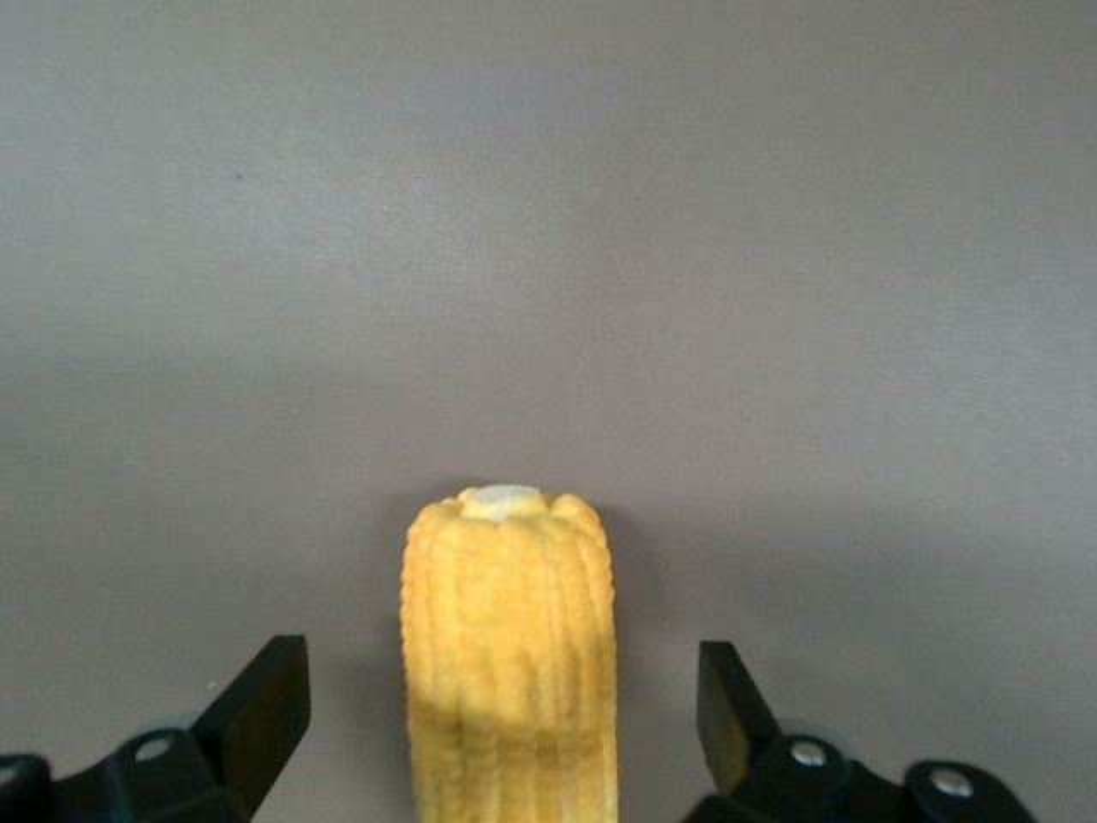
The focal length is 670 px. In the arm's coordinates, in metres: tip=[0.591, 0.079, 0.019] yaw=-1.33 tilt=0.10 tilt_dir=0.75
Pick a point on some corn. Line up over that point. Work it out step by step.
Corn: at (508, 660)
Spot straight below the gripper: (509, 655)
Error right in the picture ≈ 0.002 m
Error up in the picture ≈ 0.006 m
Picture right, in the arm's axes = (cos(yaw), sin(yaw)) = (cos(-1.33), sin(-1.33)) = (0.238, -0.971)
Picture up, in the arm's axes = (-sin(yaw), cos(yaw)) = (0.971, 0.238)
Move = error right × picture right + error up × picture up = 0.002 × (0.238, -0.971) + 0.006 × (0.971, 0.238) = (0.006, -0.001) m
New position = tip + move = (0.591, 0.079) + (0.006, -0.001) = (0.597, 0.078) m
Distance to move = √(0.006² + (-0.001)²) = 0.006 m
Lined up to begin with (within 0.02 m)? 0.006 < 0.02, so yes
